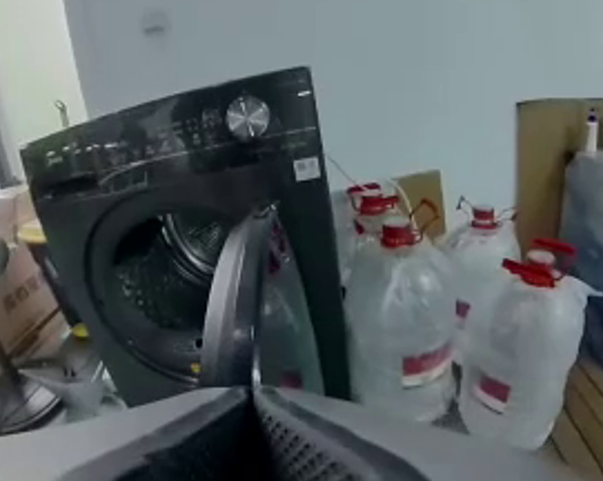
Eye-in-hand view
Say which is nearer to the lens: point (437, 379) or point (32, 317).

point (437, 379)

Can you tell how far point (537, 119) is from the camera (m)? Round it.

1.2m

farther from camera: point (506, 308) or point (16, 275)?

point (16, 275)

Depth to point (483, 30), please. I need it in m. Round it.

1.1m

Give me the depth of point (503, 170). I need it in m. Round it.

1.3m

